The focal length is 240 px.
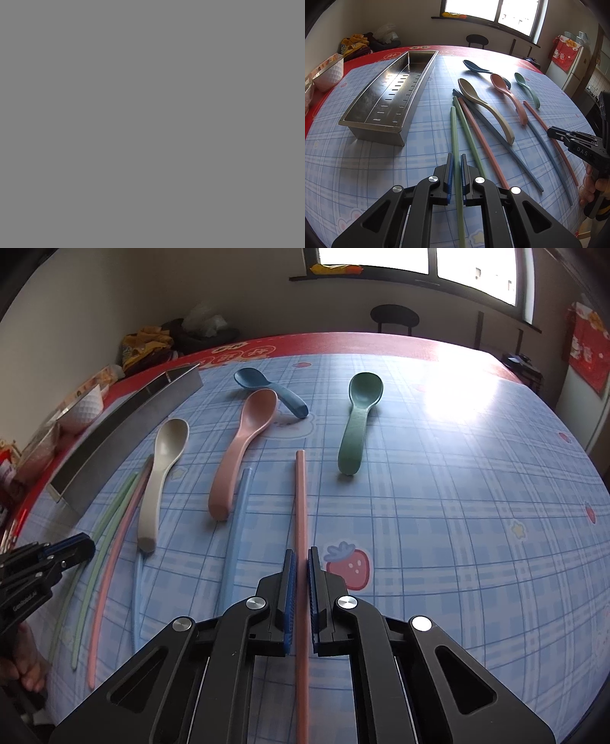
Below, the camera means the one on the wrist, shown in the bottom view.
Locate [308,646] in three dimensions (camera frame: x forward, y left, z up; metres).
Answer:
(0.101, -0.004, -0.072)

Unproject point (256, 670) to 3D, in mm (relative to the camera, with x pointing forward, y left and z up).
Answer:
(95, 22, -85)

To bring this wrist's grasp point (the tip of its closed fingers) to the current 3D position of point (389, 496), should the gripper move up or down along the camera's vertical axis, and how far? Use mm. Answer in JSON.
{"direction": "up", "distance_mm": 40}

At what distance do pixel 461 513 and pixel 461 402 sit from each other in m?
0.182

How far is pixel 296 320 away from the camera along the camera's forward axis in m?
0.974

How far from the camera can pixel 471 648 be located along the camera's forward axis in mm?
82

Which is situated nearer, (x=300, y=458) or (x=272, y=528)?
(x=272, y=528)

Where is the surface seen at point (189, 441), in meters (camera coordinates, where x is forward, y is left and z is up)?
(0.225, 0.118, 0.064)

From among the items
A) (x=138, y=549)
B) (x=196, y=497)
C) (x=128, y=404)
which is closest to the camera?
(x=138, y=549)

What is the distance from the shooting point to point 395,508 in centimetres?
14.6

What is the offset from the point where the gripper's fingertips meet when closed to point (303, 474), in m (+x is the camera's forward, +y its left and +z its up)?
(0.040, 0.000, 0.056)

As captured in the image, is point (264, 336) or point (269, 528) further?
point (264, 336)

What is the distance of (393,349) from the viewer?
0.354 meters

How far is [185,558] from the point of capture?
5.51 inches

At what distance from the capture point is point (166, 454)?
19.8cm

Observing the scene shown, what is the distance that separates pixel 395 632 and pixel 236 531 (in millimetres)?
110

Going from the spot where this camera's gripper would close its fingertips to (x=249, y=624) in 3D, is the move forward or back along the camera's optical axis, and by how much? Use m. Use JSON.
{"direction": "back", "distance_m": 0.065}

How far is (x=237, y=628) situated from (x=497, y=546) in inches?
6.30

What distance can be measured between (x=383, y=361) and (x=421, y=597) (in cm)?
35.1

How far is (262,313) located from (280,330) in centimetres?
14.5

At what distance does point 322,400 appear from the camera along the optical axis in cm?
24.1

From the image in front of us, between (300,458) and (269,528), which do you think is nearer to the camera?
(269,528)

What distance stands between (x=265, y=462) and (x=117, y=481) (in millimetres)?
178

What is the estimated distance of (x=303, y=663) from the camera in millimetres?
95

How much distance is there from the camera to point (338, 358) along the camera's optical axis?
1.090 feet

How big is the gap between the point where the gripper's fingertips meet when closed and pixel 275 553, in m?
0.018

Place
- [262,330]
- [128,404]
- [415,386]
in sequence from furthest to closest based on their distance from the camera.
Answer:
[262,330], [128,404], [415,386]
